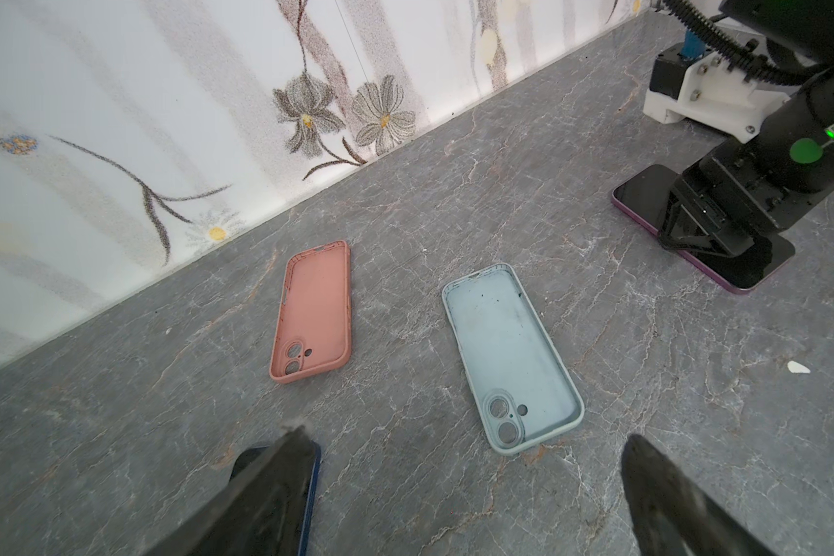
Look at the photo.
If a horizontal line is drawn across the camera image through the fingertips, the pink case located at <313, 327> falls above it.
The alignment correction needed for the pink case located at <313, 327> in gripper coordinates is 0.15 m left and 0.12 m down.
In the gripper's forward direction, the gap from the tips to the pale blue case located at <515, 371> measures 0.14 m.
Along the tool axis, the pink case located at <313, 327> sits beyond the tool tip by 0.21 m.
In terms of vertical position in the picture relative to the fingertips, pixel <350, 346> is further up.
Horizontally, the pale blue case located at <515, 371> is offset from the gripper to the right.
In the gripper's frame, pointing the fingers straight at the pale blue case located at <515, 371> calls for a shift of 0.05 m right and 0.11 m down.
